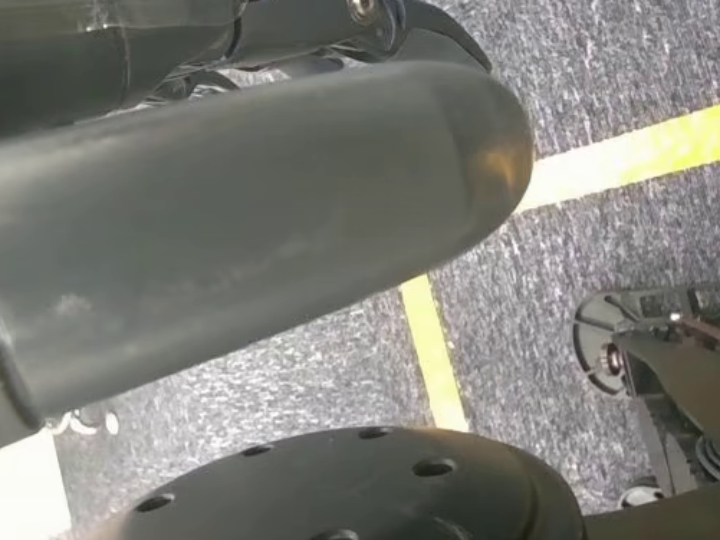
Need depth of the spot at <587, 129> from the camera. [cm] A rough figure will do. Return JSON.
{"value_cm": 50}
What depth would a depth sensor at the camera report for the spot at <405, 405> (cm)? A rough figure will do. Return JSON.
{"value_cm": 66}
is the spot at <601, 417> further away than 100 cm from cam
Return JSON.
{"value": false}
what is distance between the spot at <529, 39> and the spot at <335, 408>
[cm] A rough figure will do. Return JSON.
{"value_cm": 44}
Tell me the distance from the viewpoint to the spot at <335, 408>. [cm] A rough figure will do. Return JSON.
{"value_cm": 72}
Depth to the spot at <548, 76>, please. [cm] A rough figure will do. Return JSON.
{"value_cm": 51}
